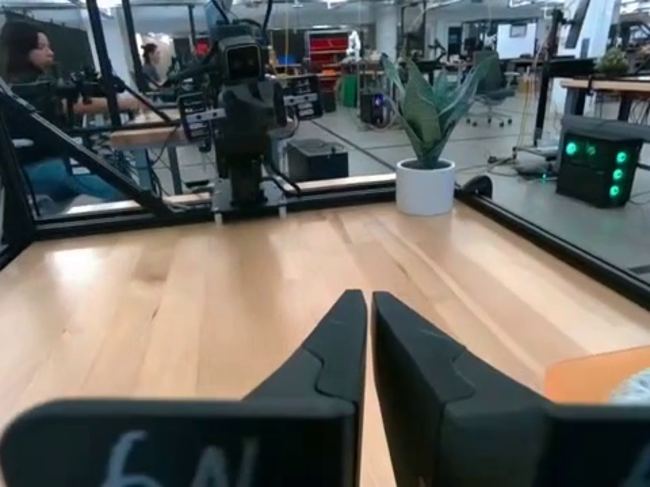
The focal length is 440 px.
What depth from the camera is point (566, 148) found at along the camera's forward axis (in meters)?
3.107

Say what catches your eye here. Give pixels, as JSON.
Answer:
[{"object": "person", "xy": [20, 56]}]

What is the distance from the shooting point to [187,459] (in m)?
0.036

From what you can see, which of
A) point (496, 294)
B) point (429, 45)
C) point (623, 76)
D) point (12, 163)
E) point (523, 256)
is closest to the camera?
point (496, 294)

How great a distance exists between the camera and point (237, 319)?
17.63 inches

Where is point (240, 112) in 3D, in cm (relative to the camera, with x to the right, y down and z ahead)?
(-10.2, -15.8, 53.6)

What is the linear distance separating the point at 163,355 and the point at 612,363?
1.146 ft

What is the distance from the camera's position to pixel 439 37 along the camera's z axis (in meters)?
3.798

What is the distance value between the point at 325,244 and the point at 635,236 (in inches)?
101.65

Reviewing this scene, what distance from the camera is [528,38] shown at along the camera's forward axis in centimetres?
387.8

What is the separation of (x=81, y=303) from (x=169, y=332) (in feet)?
0.462

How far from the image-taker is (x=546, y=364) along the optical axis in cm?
35.7

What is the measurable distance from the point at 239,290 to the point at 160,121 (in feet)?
4.582

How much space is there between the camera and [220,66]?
562 millimetres

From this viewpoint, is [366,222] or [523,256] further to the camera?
[366,222]

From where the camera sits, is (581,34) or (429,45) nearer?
(581,34)

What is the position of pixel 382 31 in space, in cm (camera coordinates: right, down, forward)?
(49.6, -182.3, 378.7)

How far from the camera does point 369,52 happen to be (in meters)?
3.839
